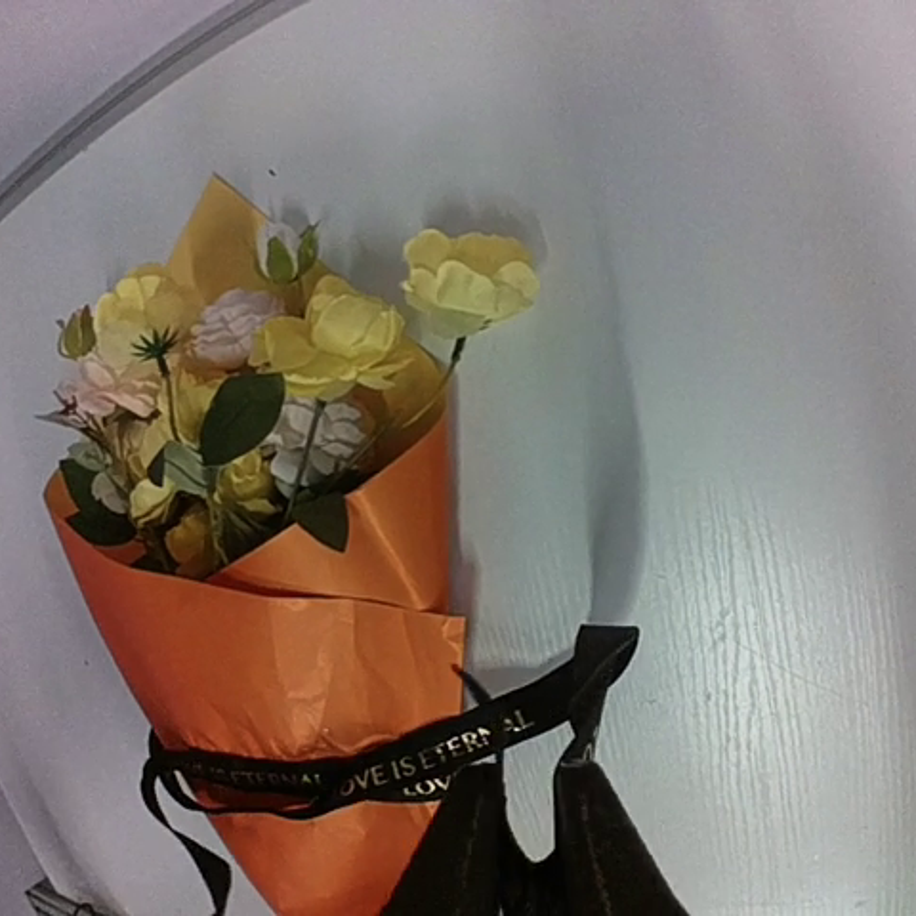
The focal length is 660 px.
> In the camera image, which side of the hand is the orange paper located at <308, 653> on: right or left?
left
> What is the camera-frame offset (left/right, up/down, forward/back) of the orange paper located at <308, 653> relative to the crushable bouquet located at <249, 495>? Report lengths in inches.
right: 1.2 inches, down: 2.9 inches, back: 0.2 inches
